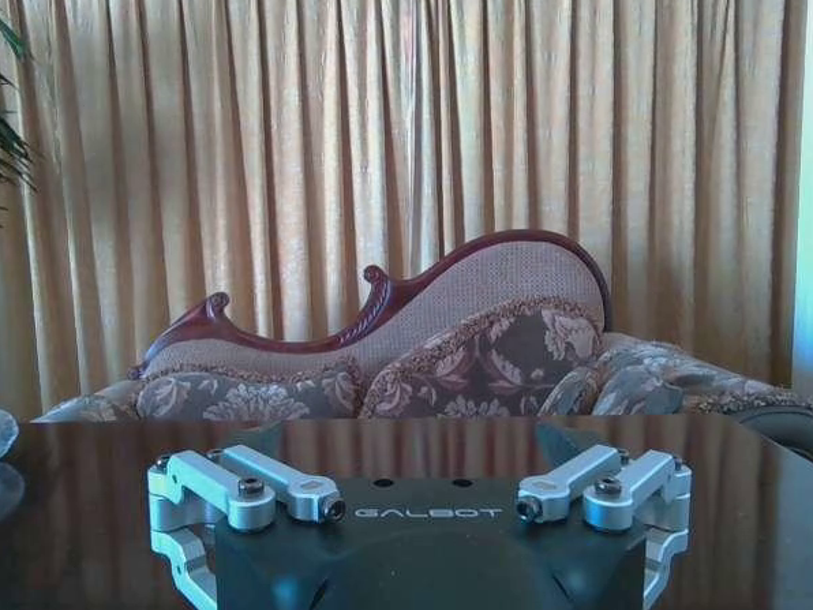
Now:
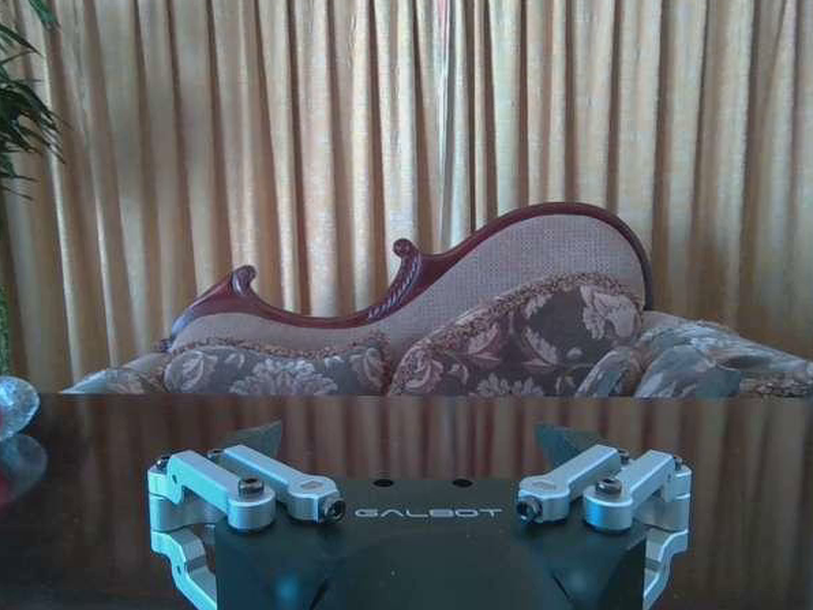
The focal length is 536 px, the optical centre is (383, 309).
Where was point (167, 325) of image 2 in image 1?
[139, 352]
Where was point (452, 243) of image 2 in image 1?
[420, 269]
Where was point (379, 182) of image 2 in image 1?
[350, 210]
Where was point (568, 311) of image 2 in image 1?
[530, 334]
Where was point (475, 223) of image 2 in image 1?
[443, 249]
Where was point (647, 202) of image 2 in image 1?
[605, 229]
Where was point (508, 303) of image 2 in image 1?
[473, 327]
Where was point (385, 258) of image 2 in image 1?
[356, 284]
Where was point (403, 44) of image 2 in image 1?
[371, 78]
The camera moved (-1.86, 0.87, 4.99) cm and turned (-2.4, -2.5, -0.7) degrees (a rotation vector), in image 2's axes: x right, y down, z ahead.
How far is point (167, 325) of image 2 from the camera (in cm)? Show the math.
In image 1: (139, 352)
Lens distortion: small
Corrected for the turn = (139, 352) rotated by (2.4, 2.5, 0.7) degrees = (167, 326)
Parallax in y = 326 - 325 = 1 px, too small to triangulate
Estimated depth ~ 251.3 cm
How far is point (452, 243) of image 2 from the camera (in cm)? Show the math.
In image 1: (420, 269)
Lens distortion: small
Corrected for the turn = (420, 269) rotated by (2.4, 2.5, 0.7) degrees = (444, 247)
Parallax in x = 444 - 452 = -8 px, too small to triangulate
Estimated depth ~ 228.7 cm
